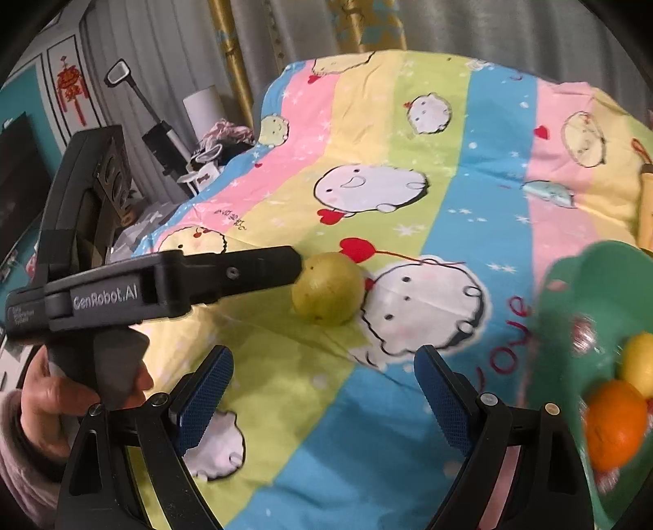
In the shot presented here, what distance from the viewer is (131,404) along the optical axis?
97 millimetres

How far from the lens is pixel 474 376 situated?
0.465ft

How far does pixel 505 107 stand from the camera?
0.798ft

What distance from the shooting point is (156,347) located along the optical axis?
0.219 metres

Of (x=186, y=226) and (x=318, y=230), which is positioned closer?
(x=318, y=230)

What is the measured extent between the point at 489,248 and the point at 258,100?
1.920 feet

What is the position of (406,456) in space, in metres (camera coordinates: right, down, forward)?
(0.049, 0.108, 0.119)

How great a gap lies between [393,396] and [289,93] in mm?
565

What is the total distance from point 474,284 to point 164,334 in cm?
31.1

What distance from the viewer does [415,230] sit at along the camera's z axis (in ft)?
0.837

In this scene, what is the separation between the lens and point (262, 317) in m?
0.216

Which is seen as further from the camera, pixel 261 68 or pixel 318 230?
pixel 261 68

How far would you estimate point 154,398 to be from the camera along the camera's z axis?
6.8cm

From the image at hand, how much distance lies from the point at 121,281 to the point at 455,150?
444 mm

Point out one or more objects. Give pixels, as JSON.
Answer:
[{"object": "bowl", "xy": [571, 285]}]

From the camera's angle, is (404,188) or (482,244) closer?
(482,244)

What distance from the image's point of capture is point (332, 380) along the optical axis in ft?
0.541

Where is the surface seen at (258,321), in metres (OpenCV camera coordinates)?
(-0.058, 0.038, 0.213)
